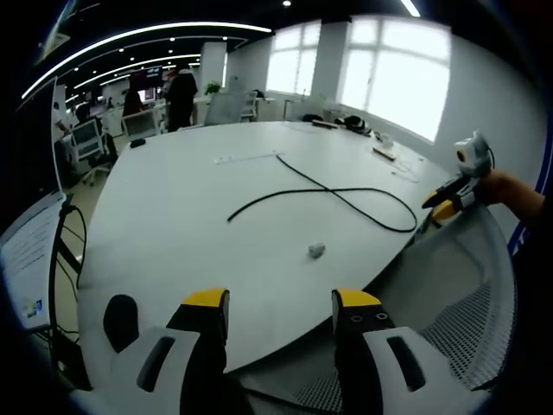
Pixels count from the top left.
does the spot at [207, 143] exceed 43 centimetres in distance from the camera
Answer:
yes
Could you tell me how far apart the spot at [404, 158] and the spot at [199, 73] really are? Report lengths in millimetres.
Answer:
5841 millimetres
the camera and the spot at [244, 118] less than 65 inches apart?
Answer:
no
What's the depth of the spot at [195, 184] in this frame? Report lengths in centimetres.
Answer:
48.5 centimetres
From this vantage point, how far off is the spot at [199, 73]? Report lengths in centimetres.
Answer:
405.8 centimetres
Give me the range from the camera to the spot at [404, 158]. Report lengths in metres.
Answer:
1.088 metres
